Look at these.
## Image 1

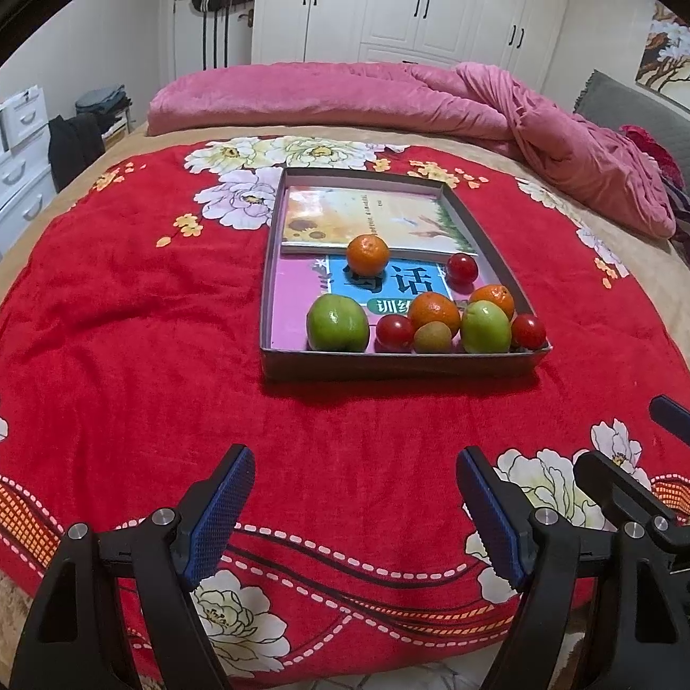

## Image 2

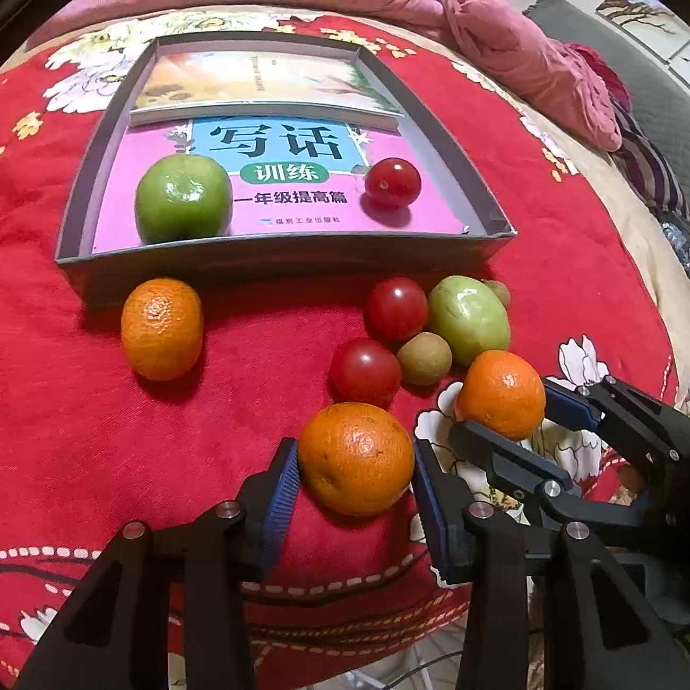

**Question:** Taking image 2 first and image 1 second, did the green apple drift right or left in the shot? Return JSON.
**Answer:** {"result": "right"}

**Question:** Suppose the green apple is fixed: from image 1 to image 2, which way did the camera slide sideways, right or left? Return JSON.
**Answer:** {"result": "right"}

